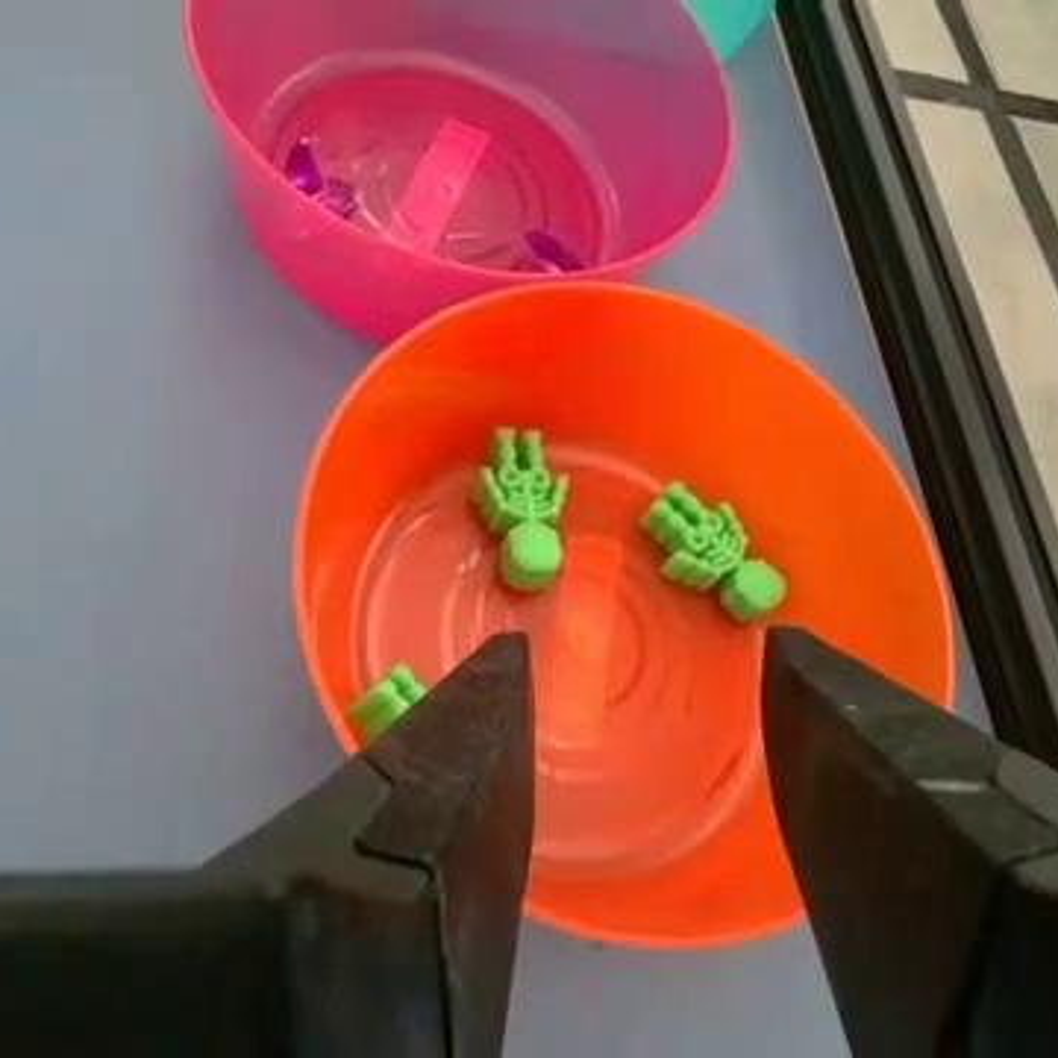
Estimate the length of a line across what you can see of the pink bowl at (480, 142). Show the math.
Physical size ≈ 10.6 cm
Edge pixels: (230, 168), (727, 168)
Apparent size = 727 − 230 = 497 px
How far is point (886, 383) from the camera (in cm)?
26.2
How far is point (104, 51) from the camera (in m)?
0.228
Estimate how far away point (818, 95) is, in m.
0.299
